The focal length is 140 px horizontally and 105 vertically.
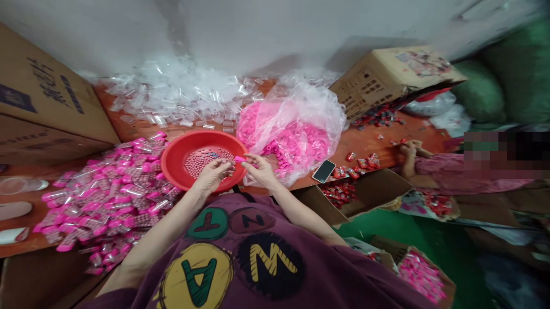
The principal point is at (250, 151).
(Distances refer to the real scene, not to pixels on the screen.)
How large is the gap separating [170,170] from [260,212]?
40.2cm

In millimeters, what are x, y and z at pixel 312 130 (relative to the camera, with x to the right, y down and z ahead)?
(327, -149, 711)

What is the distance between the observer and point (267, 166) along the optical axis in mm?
371

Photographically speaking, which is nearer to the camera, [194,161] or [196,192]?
[196,192]

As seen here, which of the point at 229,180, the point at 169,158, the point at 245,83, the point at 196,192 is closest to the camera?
the point at 196,192

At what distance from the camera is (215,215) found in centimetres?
27.1

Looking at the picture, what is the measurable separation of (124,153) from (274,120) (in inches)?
24.58

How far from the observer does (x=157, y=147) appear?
1.931 feet

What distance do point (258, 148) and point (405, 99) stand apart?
111.1 cm

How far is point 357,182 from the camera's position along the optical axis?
105.2 cm

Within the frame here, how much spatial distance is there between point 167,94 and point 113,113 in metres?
0.265

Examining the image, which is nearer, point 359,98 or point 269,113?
point 269,113

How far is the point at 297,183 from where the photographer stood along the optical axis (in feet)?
2.292

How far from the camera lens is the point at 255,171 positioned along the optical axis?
0.366m

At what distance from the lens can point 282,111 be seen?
1.960 feet

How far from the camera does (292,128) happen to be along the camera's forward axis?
692 millimetres

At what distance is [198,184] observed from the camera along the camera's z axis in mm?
348

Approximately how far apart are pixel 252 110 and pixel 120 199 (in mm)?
677

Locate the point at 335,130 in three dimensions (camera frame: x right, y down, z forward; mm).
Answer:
(391, -132, 620)

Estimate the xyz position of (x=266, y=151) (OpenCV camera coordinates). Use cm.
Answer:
(8.3, -0.3, 67.0)

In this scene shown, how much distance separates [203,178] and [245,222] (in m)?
0.171

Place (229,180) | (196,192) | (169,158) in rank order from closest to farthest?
1. (196,192)
2. (169,158)
3. (229,180)
